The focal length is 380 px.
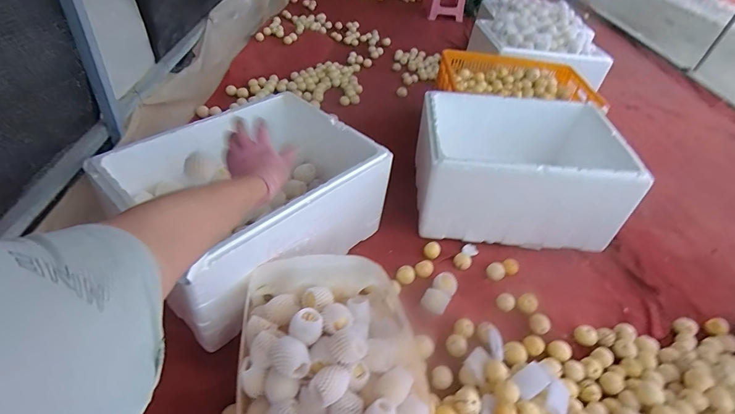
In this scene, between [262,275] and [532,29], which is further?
[532,29]

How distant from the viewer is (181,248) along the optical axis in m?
0.35

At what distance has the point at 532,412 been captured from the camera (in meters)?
0.79

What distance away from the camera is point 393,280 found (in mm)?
1045

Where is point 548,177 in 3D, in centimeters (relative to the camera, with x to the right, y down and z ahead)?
(49.6, -8.2, 104.0)

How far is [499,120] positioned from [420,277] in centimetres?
66.1

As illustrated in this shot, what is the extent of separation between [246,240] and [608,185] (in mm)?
936

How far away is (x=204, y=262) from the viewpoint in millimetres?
692

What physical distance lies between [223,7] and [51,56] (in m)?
1.18

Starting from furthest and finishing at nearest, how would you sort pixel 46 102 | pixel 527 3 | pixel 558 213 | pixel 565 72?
pixel 527 3, pixel 565 72, pixel 558 213, pixel 46 102

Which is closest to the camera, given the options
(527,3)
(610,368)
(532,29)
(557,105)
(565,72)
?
(610,368)

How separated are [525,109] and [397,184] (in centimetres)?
52.8

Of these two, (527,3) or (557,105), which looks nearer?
(557,105)

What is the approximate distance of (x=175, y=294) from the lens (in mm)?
868

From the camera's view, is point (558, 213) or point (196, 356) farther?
point (558, 213)

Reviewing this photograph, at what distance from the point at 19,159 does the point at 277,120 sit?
609mm

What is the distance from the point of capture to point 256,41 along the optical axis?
2316 mm

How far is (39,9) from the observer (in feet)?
2.44

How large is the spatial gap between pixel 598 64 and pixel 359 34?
1.54m

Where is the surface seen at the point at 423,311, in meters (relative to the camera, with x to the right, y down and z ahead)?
(0.150, 0.279, 1.018)

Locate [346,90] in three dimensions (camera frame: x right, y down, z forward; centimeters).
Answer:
(-10.8, -59.1, 192.8)

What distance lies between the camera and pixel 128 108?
42.34 inches

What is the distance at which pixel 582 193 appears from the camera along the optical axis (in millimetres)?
1054
